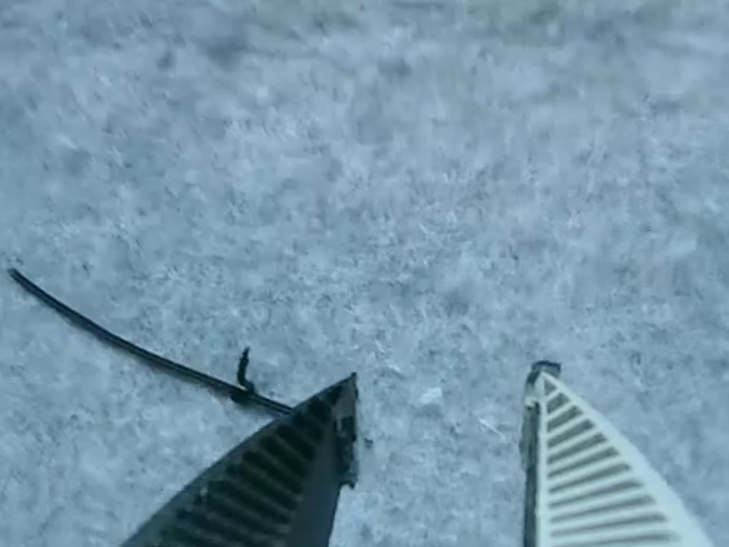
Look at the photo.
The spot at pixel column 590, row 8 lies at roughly 6 in from the camera.
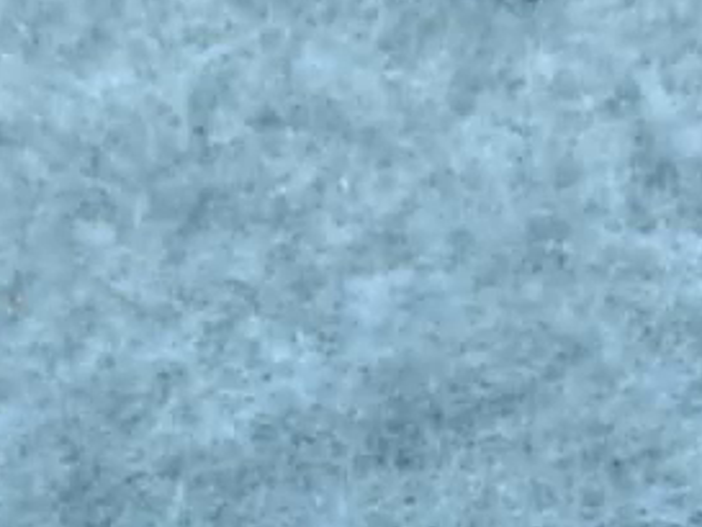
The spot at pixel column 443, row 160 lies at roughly 6 in from the camera.
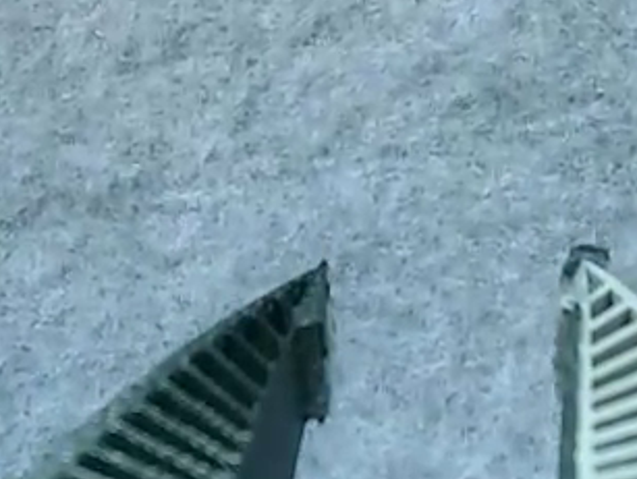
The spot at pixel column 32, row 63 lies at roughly 9 in from the camera.
